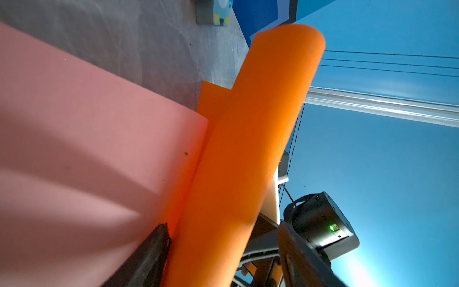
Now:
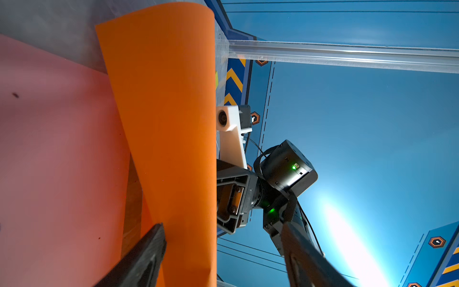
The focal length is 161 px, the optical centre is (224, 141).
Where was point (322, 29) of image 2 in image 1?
[355, 80]
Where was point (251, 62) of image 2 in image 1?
hidden
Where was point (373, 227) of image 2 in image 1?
out of view
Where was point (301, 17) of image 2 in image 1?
[336, 70]
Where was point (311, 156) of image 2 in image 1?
[338, 201]
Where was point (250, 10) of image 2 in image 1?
hidden
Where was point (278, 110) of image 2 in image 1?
[305, 148]
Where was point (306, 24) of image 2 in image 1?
[340, 76]
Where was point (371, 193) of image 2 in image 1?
[411, 256]
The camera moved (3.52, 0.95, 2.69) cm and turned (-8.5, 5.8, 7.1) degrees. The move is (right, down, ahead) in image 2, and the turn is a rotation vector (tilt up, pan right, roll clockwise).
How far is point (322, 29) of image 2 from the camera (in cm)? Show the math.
In image 1: (355, 80)
Lens distortion: small, but non-square pixels can throw off triangulation
Depth ≈ 39.5 cm
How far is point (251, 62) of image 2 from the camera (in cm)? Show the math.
In image 1: hidden, so can't triangulate
Depth ≈ 57.3 cm
